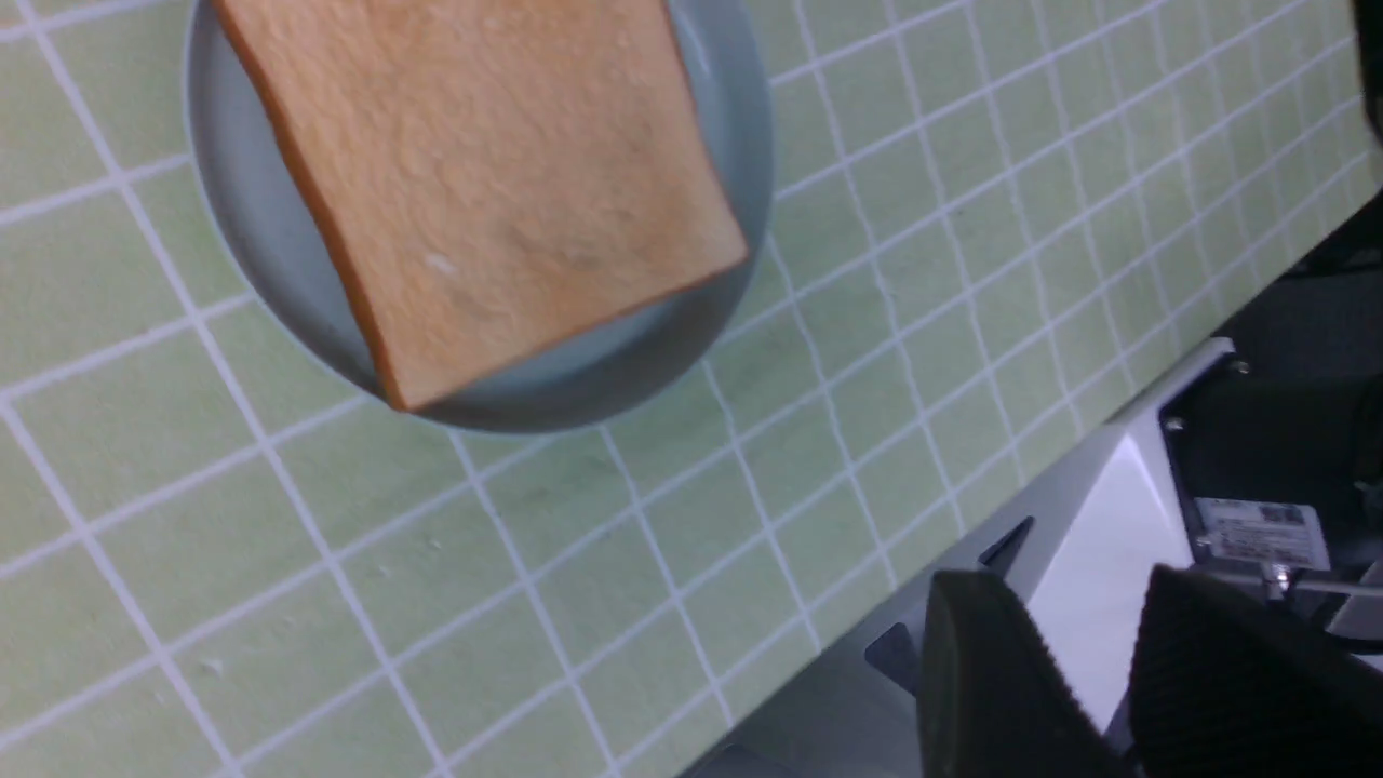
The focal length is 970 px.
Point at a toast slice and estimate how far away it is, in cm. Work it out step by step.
Position in the image: (487, 133)
Edges: (309, 207), (677, 45)
Size in the image = sqrt((677 - 309)^2 + (207 - 45)^2) = 402 px
Real size ≈ 11.6 cm
Distance from the camera = focal length * real size / size in the image = 970 * 11.6 / 402 = 28.0 cm
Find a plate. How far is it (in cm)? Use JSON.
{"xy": [602, 371], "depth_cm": 33.2}
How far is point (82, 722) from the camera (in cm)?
25.0
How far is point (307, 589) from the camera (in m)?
0.282
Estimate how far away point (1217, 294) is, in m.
0.575
